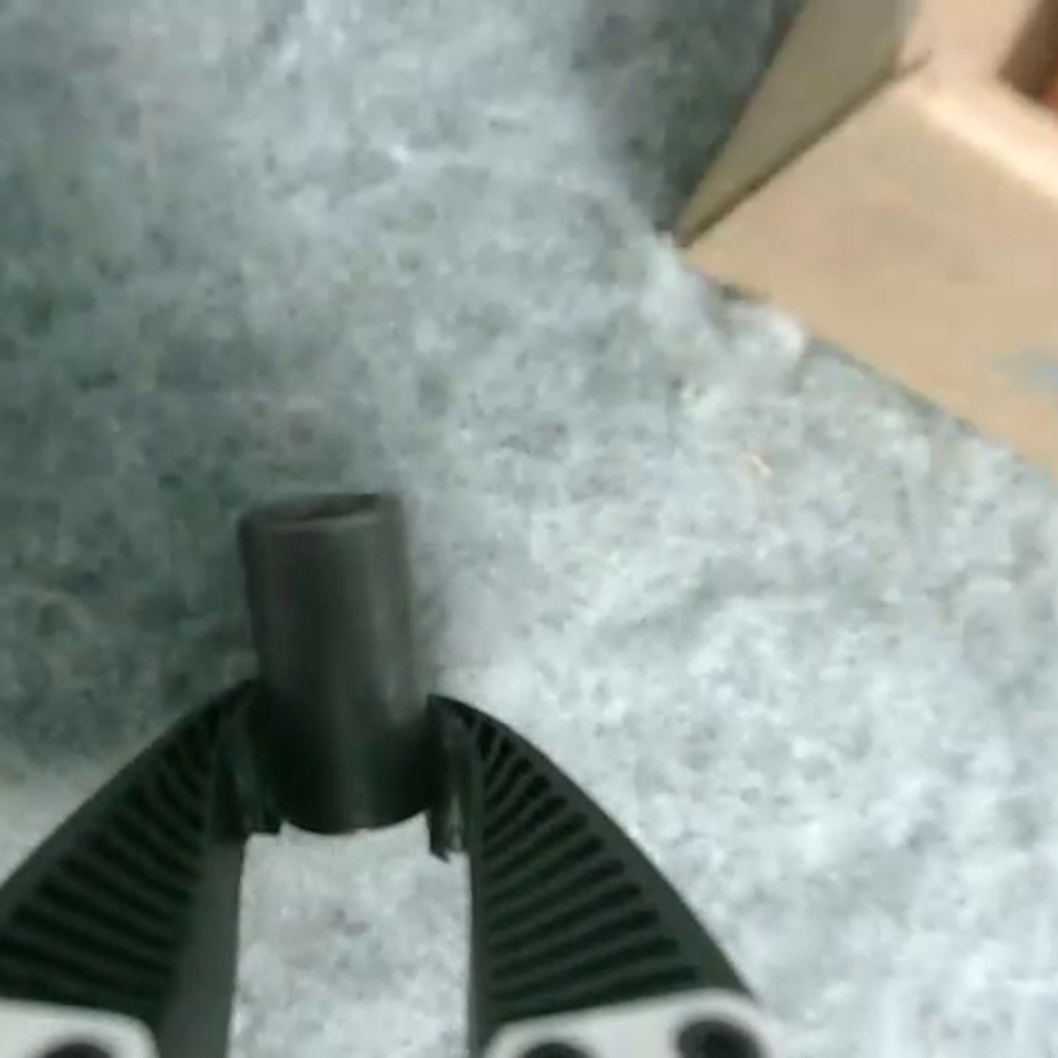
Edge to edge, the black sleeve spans 0.018m.
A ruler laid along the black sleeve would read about 0.037m.
